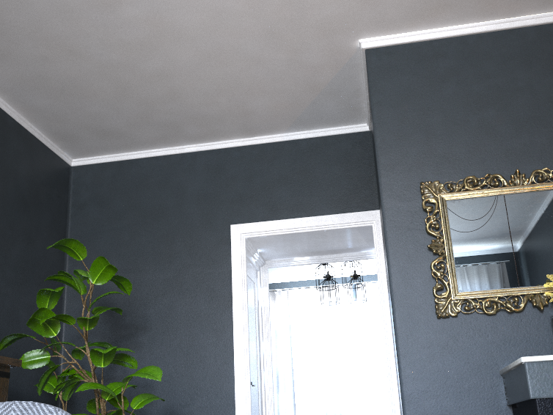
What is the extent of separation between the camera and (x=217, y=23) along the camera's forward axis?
380 cm

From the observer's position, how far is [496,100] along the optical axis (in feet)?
12.4

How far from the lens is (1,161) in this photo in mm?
4419

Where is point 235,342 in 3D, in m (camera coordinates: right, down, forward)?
(-0.30, 0.98, 4.69)

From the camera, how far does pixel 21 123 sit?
4.73 metres

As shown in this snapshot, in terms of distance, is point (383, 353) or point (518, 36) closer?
point (518, 36)

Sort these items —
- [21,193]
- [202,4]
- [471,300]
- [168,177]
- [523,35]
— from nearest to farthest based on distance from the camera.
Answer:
[471,300], [202,4], [523,35], [21,193], [168,177]

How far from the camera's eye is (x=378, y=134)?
3836 mm

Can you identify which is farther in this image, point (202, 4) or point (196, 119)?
point (196, 119)

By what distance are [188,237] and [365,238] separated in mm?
1444

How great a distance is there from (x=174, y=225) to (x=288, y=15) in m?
2.03

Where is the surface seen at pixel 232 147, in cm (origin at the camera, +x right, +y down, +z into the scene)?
(-35, -49, 525)

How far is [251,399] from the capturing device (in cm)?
502

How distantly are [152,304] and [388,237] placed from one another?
2.13 m

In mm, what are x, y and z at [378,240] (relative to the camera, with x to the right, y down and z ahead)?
(743, 245, 4756)

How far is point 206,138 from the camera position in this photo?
521cm

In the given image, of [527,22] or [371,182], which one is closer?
[527,22]

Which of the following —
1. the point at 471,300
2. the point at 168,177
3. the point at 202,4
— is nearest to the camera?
the point at 471,300

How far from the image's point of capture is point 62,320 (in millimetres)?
3740

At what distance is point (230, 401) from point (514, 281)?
2208 millimetres

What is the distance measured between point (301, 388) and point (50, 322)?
5.76m

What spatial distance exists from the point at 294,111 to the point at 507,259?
203 cm

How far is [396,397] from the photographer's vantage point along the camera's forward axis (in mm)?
4375
